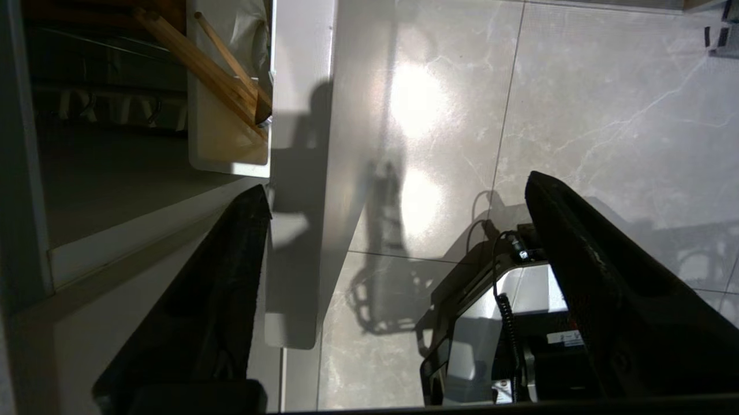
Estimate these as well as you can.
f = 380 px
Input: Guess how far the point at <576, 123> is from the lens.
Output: About 0.848 metres.
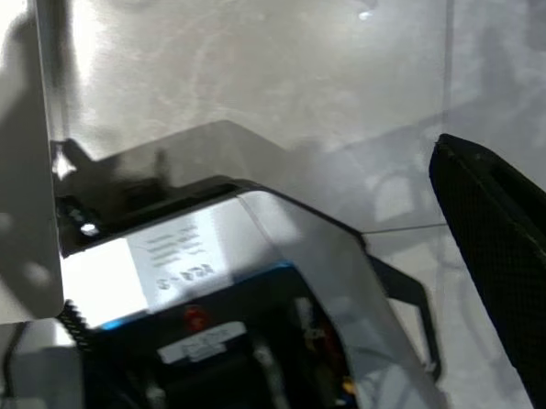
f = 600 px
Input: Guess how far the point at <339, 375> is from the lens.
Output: About 0.800 metres.
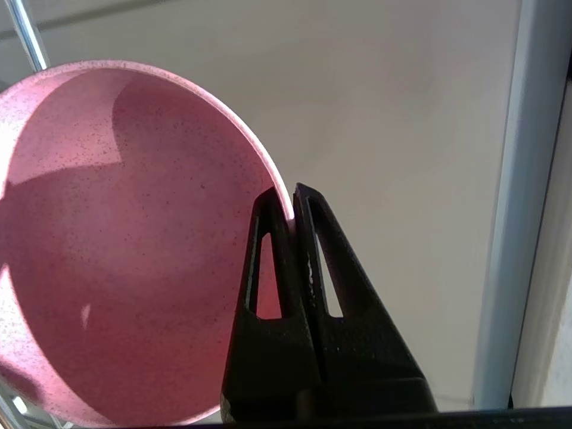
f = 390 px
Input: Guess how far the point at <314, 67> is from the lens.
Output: About 0.221 metres.
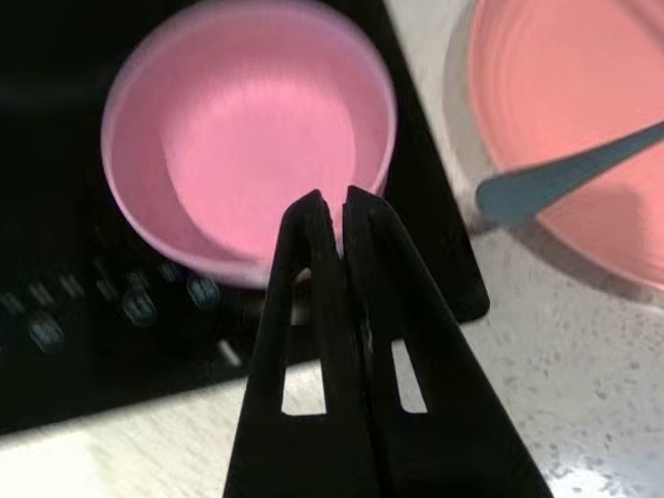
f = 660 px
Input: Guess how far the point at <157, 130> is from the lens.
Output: About 0.295 metres.
